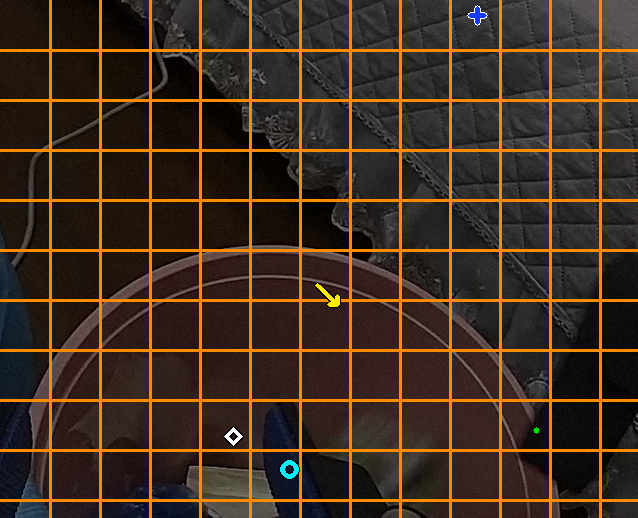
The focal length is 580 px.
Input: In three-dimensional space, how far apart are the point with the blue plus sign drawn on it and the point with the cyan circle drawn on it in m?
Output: Approx. 0.451 m
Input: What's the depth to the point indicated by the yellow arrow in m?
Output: Approx. 0.319 m
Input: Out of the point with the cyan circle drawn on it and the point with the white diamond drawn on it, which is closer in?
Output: The point with the cyan circle drawn on it
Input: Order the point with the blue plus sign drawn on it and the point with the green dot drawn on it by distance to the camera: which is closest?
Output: The point with the green dot drawn on it
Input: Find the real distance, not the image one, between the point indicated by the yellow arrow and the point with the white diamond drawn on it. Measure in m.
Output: Approx. 0.146 m
